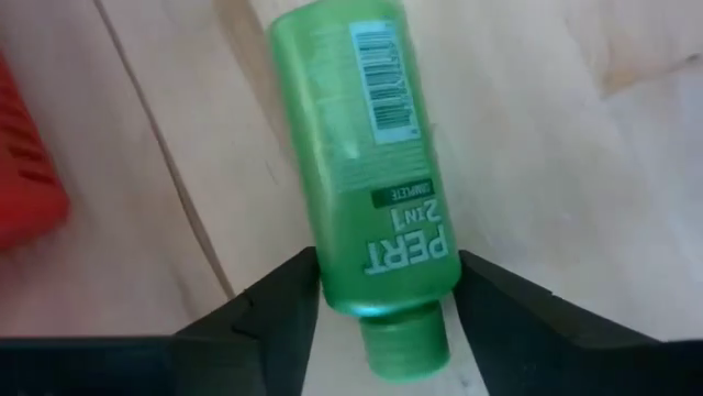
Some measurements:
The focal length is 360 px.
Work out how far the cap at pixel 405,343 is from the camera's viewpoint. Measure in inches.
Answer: approx. 3.4 inches
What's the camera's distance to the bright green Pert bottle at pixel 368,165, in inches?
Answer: approx. 3.2 inches
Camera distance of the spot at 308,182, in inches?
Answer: approx. 3.5 inches
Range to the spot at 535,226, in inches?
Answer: approx. 4.3 inches
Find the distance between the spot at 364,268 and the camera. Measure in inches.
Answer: approx. 3.2 inches
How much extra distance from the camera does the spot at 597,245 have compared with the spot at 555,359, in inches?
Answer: approx. 1.9 inches
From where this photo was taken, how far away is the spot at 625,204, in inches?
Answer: approx. 4.3 inches
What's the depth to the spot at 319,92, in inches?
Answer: approx. 3.3 inches
